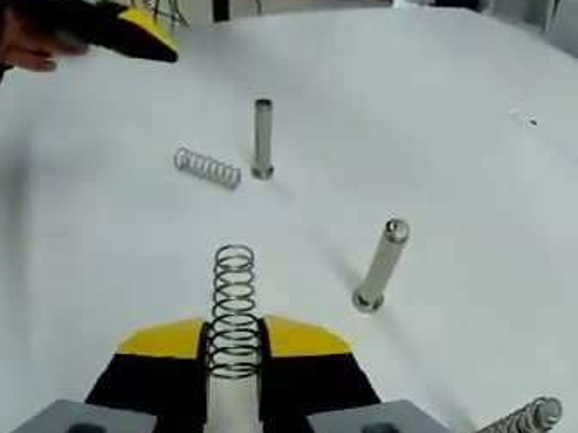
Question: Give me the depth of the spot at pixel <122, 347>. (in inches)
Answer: 3.4 in

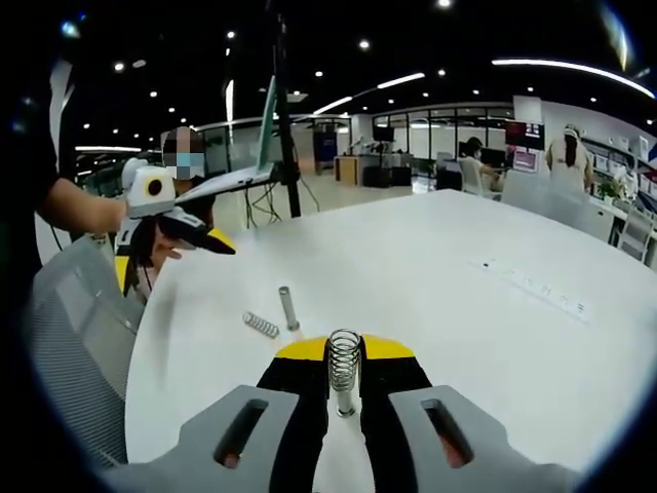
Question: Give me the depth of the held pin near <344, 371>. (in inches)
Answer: 4.2 in

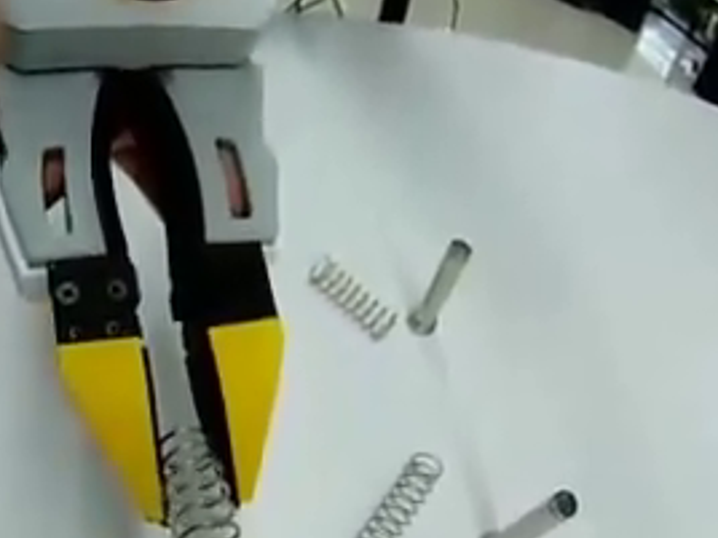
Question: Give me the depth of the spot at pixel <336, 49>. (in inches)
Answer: 21.0 in

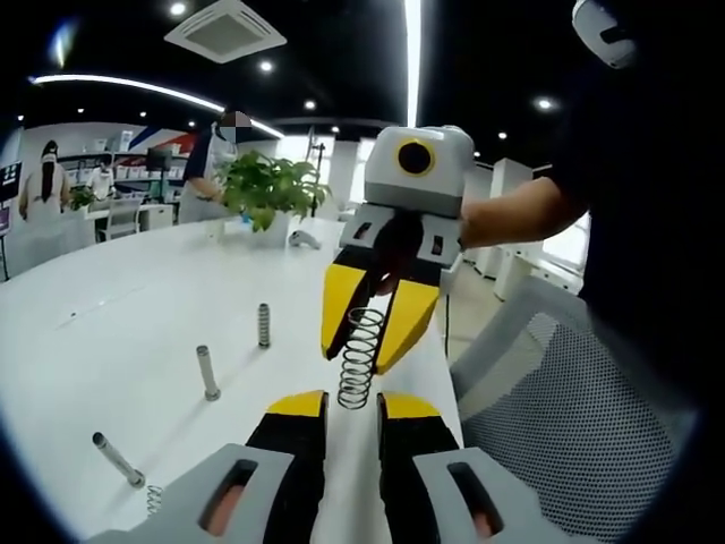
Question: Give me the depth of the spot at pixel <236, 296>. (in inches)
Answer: 15.4 in

